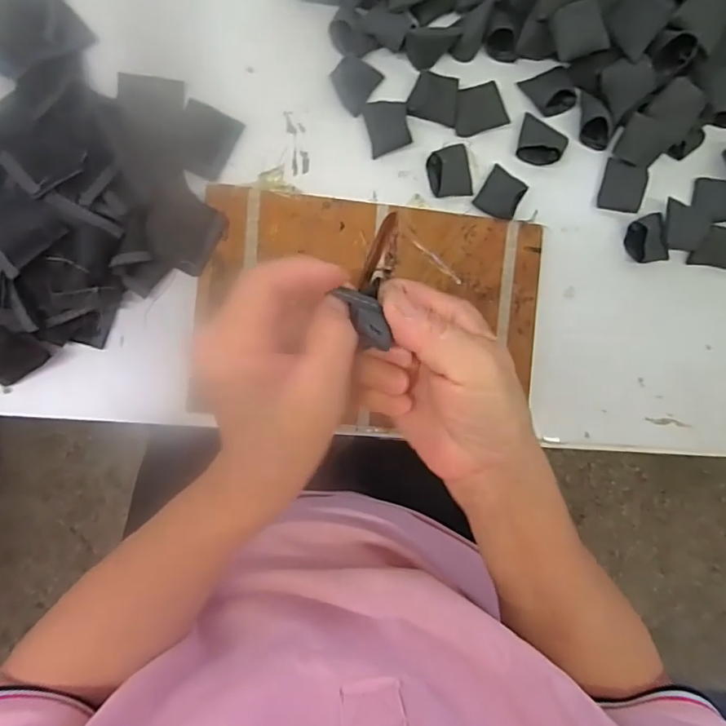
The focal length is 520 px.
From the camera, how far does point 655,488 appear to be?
1232mm

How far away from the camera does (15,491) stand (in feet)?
3.641

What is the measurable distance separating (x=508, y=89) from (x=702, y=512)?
48.50 inches

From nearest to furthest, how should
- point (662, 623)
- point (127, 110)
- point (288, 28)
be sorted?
point (127, 110), point (288, 28), point (662, 623)

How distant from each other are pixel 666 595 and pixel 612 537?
7.53 inches

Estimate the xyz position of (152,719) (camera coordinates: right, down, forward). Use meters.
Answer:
(-0.097, 0.165, 0.242)

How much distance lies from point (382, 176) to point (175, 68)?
18.5 cm

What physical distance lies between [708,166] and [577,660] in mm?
417

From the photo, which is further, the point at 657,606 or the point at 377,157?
the point at 657,606

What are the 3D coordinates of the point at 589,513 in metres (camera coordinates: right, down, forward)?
(0.534, 0.355, 1.231)

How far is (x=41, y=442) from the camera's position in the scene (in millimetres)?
1113

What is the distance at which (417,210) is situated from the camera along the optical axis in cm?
42.5

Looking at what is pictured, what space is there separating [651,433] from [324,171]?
0.356 metres

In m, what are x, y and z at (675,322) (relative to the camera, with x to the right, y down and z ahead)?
(0.274, -0.035, 0.459)

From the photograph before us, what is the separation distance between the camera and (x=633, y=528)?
1223 millimetres

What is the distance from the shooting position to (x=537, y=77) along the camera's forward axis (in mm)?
442

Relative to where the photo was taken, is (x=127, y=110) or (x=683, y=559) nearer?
(x=127, y=110)

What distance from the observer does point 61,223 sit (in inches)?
13.82

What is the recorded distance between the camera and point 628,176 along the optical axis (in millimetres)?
442

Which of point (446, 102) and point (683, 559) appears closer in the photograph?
point (446, 102)

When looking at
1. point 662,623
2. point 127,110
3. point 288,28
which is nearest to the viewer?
point 127,110

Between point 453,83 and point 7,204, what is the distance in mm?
338

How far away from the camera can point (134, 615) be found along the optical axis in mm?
275
